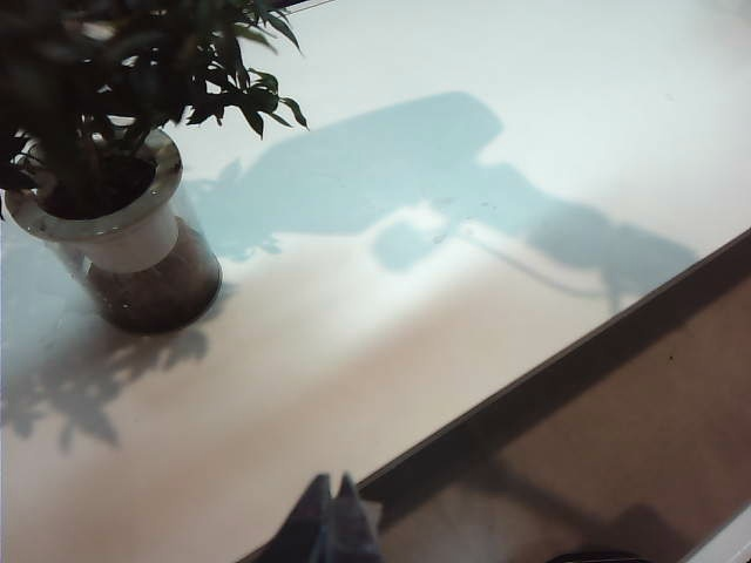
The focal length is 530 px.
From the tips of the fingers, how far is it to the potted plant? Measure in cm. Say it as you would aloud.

Twenty-nine centimetres

